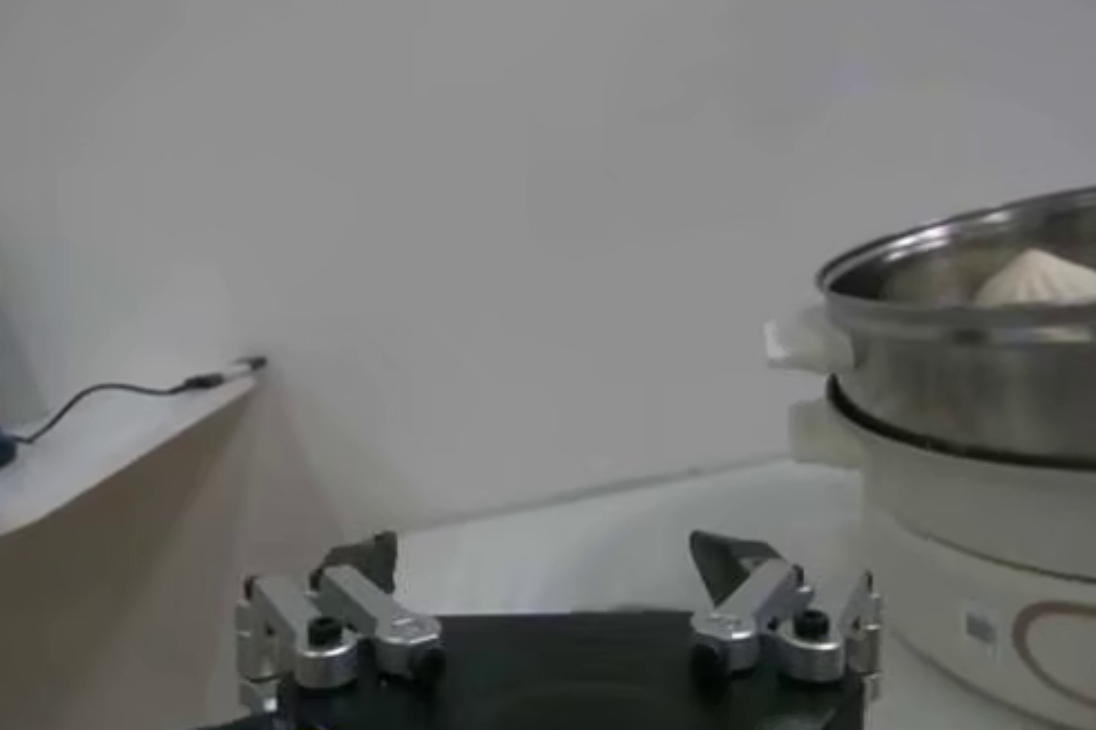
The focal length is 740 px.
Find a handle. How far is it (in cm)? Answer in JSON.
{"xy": [809, 347], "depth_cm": 41.7}
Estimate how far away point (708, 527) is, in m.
0.644
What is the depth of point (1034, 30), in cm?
61.7
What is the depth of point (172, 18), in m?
0.712
